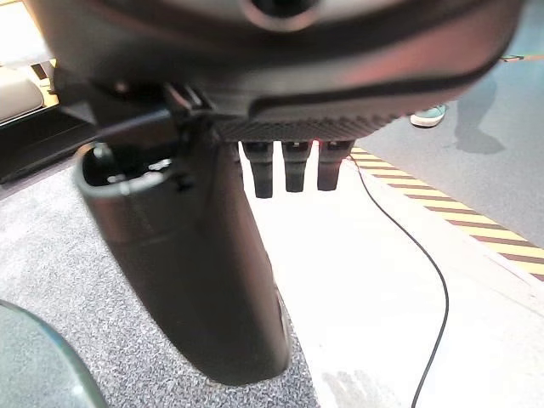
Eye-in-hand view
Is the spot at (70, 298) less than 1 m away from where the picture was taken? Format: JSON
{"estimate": true}

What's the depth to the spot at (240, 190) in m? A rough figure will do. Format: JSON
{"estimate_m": 0.07}

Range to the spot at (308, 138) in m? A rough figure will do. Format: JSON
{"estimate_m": 0.07}

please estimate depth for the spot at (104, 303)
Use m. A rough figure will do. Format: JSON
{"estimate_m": 0.53}

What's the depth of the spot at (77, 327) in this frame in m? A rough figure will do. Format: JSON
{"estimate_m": 0.50}

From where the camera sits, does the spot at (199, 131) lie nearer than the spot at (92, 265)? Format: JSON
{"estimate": true}

